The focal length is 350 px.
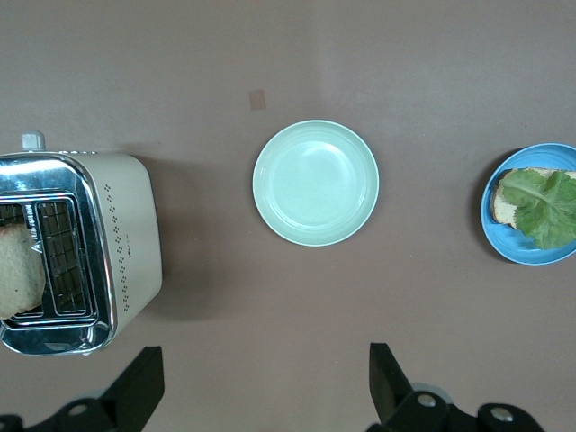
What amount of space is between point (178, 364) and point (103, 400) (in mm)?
581

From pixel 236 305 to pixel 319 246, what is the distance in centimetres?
18.3

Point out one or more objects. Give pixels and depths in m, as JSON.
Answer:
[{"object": "pale mint-green plate", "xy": [316, 182], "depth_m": 0.567}, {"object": "toaster", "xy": [126, 244], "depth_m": 0.460}, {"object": "blue plate", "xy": [534, 252], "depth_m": 0.583}, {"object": "green lettuce leaf", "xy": [545, 206], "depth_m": 0.538}]

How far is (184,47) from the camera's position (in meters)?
0.536

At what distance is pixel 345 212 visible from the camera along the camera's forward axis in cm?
57.4

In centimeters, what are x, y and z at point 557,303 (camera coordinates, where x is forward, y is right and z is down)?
(61.3, 47.3, 14.9)

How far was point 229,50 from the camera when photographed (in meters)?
0.537

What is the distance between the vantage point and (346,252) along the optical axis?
0.596 meters

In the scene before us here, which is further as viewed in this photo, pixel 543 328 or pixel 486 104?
pixel 543 328

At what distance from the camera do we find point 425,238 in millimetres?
592

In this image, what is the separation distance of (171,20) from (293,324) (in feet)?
1.754

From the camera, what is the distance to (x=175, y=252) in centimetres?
59.6

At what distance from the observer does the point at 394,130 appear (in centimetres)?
55.9

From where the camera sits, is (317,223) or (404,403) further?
(317,223)

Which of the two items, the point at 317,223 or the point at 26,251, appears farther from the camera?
the point at 317,223

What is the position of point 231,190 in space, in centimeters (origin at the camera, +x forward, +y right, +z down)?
(57.7, -9.8, -4.9)

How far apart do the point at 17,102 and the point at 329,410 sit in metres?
0.754

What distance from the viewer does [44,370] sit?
638mm
